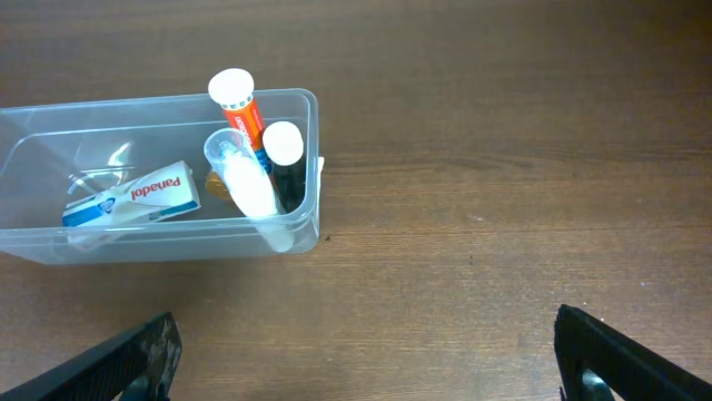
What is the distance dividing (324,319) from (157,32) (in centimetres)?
49.2

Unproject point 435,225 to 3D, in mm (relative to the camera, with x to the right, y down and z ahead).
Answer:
(84, 27, 367)

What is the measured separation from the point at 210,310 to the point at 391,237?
18.7 centimetres

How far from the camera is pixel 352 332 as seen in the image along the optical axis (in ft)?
1.066

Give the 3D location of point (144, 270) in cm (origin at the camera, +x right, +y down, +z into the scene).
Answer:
(-21.2, 7.2, 36.4)

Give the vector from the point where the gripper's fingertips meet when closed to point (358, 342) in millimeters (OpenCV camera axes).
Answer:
(6, 93, 226)

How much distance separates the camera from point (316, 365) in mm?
314

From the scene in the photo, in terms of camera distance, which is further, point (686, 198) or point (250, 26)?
point (250, 26)

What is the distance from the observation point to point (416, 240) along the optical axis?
0.362m

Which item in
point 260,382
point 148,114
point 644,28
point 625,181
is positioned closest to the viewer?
point 260,382

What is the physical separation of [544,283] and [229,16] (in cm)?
55.2

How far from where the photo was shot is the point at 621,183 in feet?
1.237

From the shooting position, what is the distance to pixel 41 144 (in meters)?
0.371

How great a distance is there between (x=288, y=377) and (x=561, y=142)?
14.79 inches

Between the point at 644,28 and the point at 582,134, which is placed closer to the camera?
the point at 582,134

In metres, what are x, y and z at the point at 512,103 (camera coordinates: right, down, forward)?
(0.193, -0.116, 0.435)

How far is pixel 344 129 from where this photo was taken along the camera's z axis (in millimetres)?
431

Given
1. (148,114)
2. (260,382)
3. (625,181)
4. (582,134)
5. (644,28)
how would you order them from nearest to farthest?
(260,382)
(148,114)
(625,181)
(582,134)
(644,28)

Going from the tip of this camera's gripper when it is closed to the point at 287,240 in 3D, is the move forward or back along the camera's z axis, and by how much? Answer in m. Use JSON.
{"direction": "forward", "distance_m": 0.218}

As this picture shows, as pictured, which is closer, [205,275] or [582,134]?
[205,275]

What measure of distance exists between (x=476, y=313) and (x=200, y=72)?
45.4 centimetres

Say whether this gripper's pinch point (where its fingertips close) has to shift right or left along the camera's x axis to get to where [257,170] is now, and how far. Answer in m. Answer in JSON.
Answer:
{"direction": "left", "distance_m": 0.073}

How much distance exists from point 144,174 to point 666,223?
56.0cm

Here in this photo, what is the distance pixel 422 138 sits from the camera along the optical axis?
41.8 centimetres

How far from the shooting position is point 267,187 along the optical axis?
0.283 m

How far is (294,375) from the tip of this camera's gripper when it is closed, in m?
0.252

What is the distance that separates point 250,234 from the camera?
0.967ft
